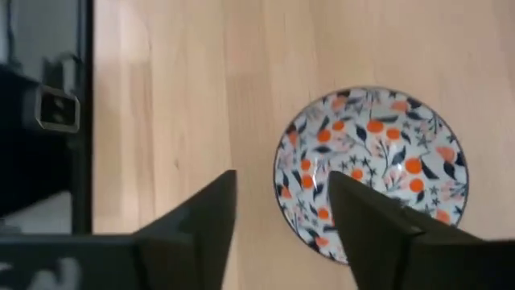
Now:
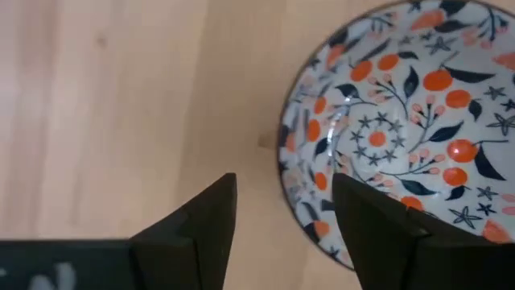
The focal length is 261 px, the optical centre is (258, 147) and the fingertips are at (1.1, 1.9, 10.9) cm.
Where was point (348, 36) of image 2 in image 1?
[296, 126]
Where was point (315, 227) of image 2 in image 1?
[316, 242]
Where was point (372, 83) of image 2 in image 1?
[337, 139]
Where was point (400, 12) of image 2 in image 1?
[319, 105]
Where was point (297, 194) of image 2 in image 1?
[298, 223]
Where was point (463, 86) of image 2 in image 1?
[390, 125]
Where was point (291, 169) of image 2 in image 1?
[290, 208]
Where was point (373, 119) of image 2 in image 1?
[348, 162]
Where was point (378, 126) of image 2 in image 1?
[353, 165]
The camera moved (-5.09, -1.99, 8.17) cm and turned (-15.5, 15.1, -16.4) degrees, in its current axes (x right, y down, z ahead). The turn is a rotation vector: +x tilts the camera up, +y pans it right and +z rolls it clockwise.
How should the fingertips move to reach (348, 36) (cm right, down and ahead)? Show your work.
In image 1: (296, 126)
Lens distortion: small
With the camera's turn undone = (296, 126) rotated by (15.5, -15.1, 16.4) degrees = (243, 55)
Disparity in x = 243 - 348 = -105 px
Pixels from centre = 243 - 258 = -15 px
Depth = (focal length * move right - pixels from centre * move ahead) / disparity = (261 * (-5.09) - (-15) * 8.17) / (-105) = (-1328.49 - (-122.55)) / (-105) = -1205.94 / (-105) = 11.5 cm
Right of the camera = (x - centre x) * depth / focal length = (348 - 258) * 11.5 / 261 = 4.0 cm
Down from the camera = (y - centre y) * depth / focal length = (36 - 147) * 11.5 / 261 = -4.9 cm
Offset = (right, down, depth) - fingertips = (4.0, -4.9, 11.5) - (1.1, 1.9, 10.9) = (2.9, -6.8, 0.6) cm
Would closing now pinch that exact spot? no
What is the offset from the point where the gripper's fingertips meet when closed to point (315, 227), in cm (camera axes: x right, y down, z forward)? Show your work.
In image 1: (316, 242)
Lens distortion: small
With the camera's turn undone = (316, 242) rotated by (15.5, -15.1, 16.4) degrees = (228, 169)
Disparity in x = 228 - 315 = -87 px
Pixels from centre = 228 - 258 = -30 px
Depth = (focal length * move right - pixels from centre * move ahead) / disparity = (261 * (-5.09) - (-30) * 8.17) / (-87) = (-1328.49 - (-245.1)) / (-87) = -1083.39 / (-87) = 12.5 cm
Right of the camera = (x - centre x) * depth / focal length = (315 - 258) * 12.5 / 261 = 2.7 cm
Down from the camera = (y - centre y) * depth / focal length = (227 - 147) * 12.5 / 261 = 3.8 cm
Offset = (right, down, depth) - fingertips = (2.7, 3.8, 12.5) - (1.1, 1.9, 10.9) = (1.6, 1.9, 1.6) cm
Would closing now pinch that exact spot? no
